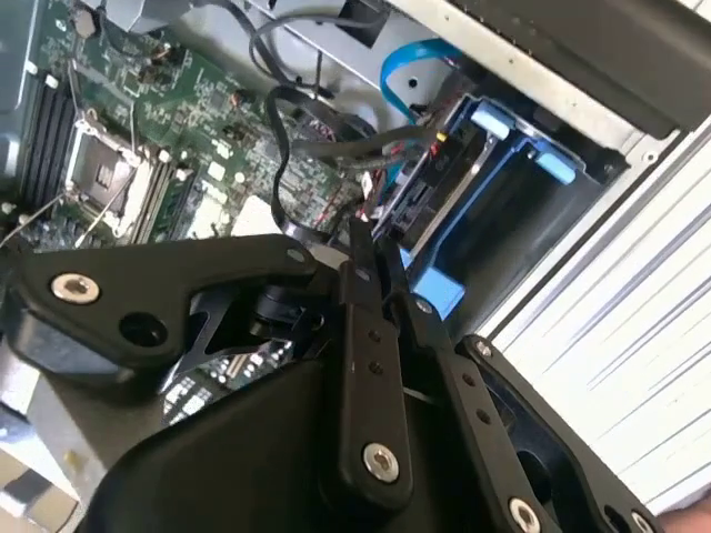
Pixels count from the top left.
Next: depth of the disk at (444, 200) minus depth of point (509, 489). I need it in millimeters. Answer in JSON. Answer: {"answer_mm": 131}
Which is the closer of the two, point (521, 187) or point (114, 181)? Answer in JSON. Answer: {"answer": "point (521, 187)"}
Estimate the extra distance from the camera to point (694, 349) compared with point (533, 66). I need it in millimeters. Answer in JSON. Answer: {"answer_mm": 186}
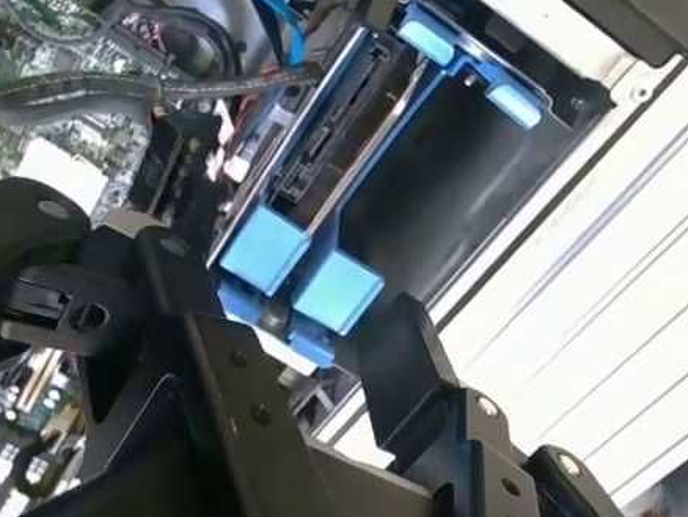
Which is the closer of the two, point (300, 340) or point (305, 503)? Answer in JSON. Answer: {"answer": "point (305, 503)"}
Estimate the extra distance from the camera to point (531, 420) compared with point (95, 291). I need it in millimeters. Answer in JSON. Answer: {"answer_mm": 338}
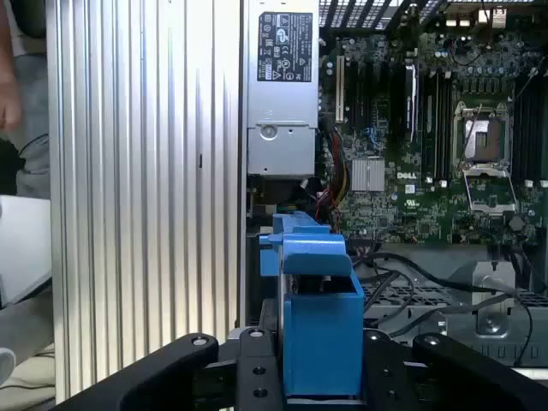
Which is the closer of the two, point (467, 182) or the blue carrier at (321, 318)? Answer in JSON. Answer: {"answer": "blue carrier at (321, 318)"}
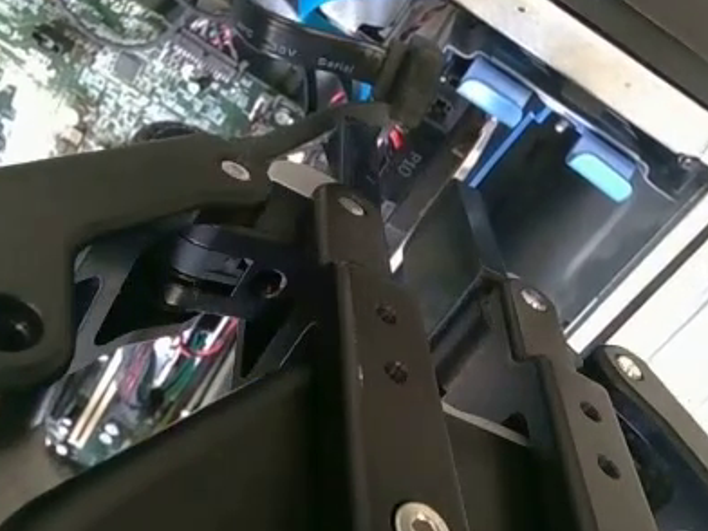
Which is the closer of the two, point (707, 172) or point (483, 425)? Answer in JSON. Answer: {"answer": "point (483, 425)"}
